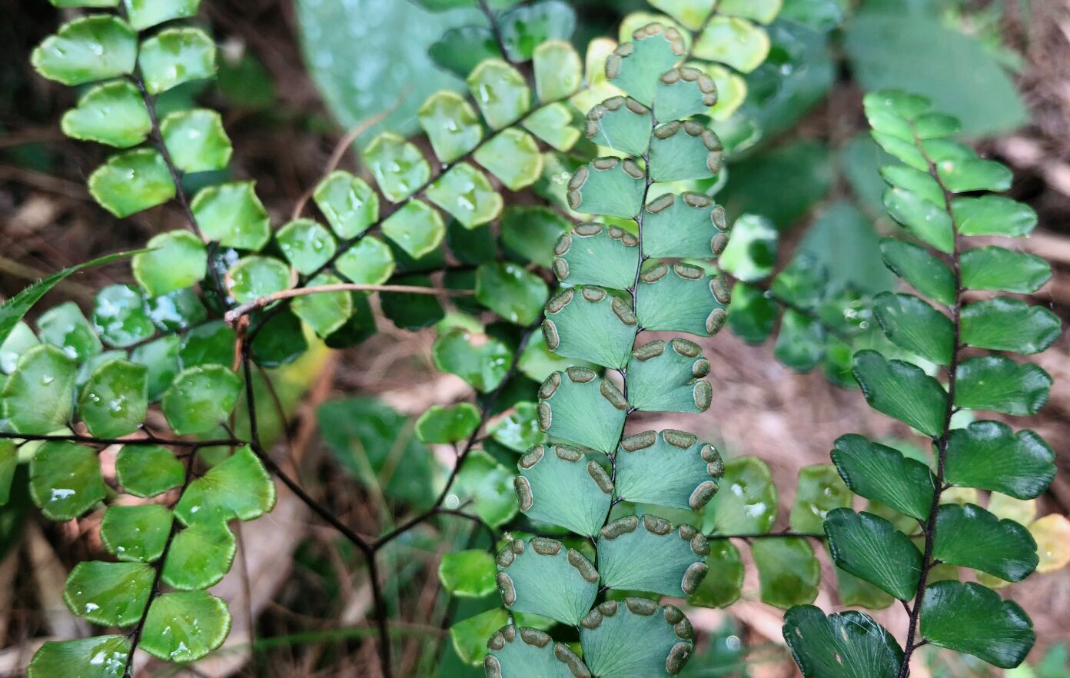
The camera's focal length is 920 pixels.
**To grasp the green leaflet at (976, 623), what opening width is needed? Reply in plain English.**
0.3 inches wide.

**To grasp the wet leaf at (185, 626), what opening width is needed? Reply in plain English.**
0.3 inches wide.

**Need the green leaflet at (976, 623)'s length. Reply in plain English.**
0.6 inches.

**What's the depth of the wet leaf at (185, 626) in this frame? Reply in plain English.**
Close to 4.4 inches.

